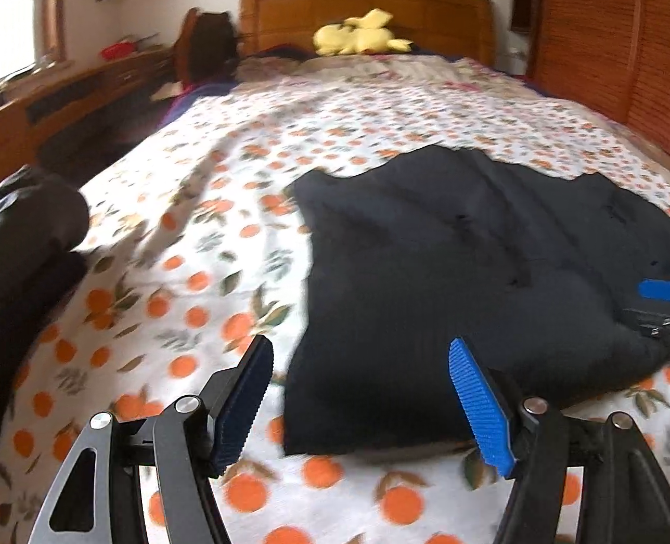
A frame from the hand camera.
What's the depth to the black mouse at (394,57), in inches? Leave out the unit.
not in the image

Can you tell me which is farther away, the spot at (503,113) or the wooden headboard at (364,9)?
wooden headboard at (364,9)

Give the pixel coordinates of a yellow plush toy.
(359,35)

